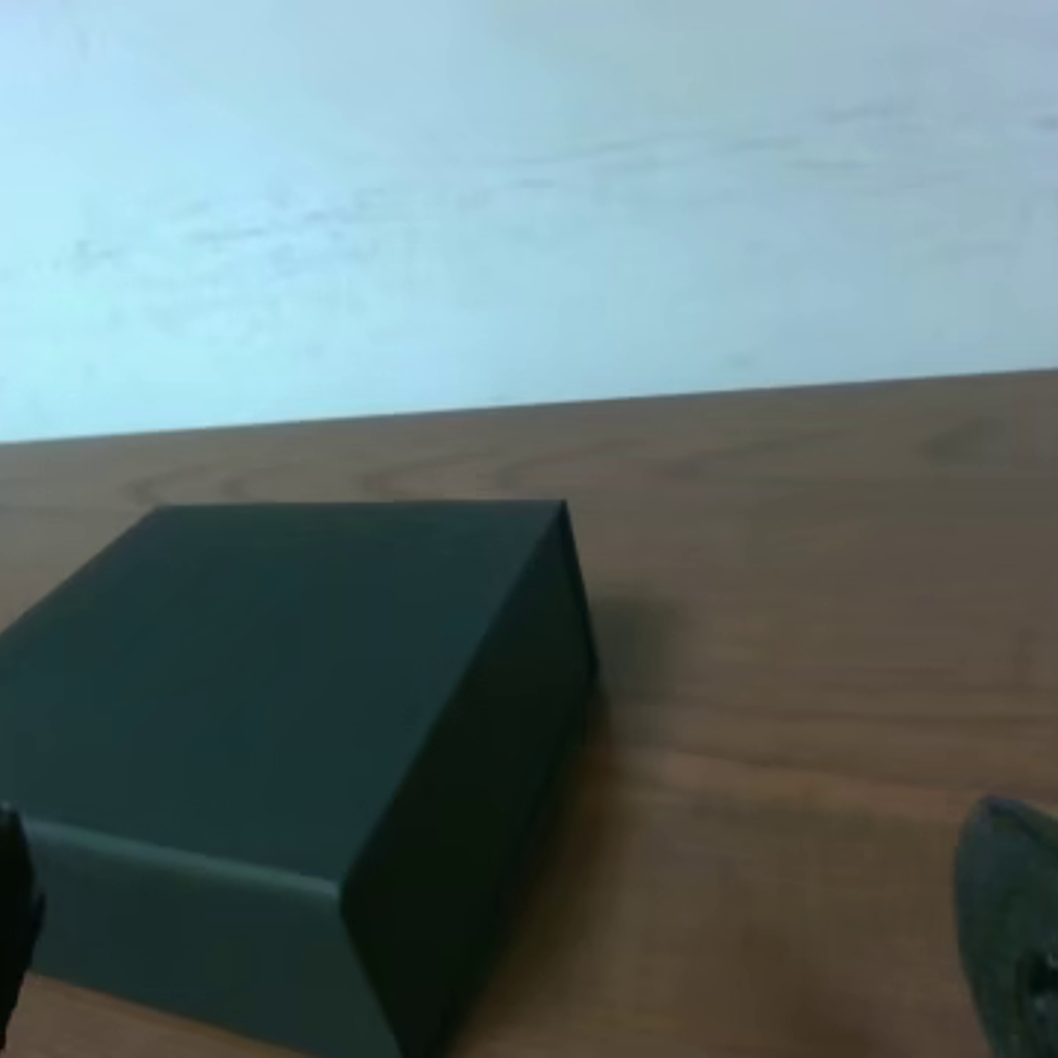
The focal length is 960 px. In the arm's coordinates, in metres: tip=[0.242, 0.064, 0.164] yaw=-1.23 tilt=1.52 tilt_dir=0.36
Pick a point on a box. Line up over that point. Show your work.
Box: at (268, 721)
Where the gripper would land: below the picture
Offset right in the picture ≈ -0.088 m
Offset up in the picture ≈ 0.154 m
Picture right, in the arm's axes = (cos(yaw), sin(yaw)) = (cos(-1.23), sin(-1.23)) = (0.334, -0.942)
Picture up, in the arm's axes = (-sin(yaw), cos(yaw)) = (0.942, 0.334)
Move = offset right · picture right + offset up · picture up = -0.088 · (0.334, -0.942) + 0.154 · (0.942, 0.334) = (0.116, 0.134) m
Goal = tip + move = (0.242, 0.064) + (0.116, 0.134) = (0.358, 0.198) m
Distance to move = √(0.116² + 0.134²) = 0.177 m
Lined up before moving (within 0.02 m)? 0.177 ≥ 0.02, so no
